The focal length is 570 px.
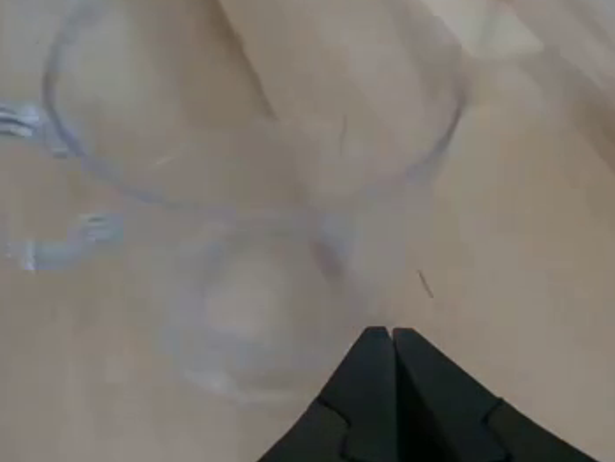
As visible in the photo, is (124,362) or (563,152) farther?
(563,152)

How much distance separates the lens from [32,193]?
18.9 centimetres

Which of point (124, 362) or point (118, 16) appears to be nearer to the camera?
point (124, 362)

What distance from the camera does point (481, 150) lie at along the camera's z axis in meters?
0.209

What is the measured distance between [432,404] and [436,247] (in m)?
0.112

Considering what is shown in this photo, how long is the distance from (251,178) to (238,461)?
93 mm

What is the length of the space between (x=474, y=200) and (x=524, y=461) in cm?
14.5

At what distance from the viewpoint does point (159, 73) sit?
0.750 feet

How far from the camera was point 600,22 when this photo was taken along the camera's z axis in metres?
0.268

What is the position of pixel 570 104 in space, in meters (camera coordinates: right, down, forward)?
(0.107, -0.051, 0.229)

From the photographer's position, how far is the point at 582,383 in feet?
0.504

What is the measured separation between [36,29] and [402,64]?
150 mm

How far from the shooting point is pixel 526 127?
0.718ft

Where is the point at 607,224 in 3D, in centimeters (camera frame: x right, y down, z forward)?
(10.3, -0.2, 19.0)

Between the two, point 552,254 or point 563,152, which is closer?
point 552,254

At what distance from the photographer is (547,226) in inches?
7.41

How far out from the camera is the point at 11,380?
0.493ft

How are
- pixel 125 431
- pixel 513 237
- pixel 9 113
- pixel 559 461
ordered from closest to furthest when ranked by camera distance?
pixel 559 461
pixel 125 431
pixel 513 237
pixel 9 113

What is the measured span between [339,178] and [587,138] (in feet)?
0.332

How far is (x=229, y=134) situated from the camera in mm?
209

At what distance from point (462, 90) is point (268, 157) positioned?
8.7cm

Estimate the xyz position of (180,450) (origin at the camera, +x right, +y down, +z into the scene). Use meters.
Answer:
(-0.031, 0.054, 0.140)

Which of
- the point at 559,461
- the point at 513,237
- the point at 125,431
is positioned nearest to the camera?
the point at 559,461
